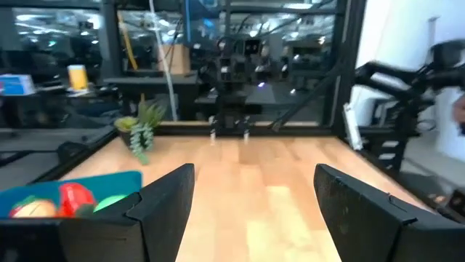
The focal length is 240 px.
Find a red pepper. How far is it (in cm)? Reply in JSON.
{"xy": [78, 202], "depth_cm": 31.8}
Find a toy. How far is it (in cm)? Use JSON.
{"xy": [33, 207], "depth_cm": 28.5}
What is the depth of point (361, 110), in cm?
314.2
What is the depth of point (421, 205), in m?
0.417
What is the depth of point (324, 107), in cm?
77.1
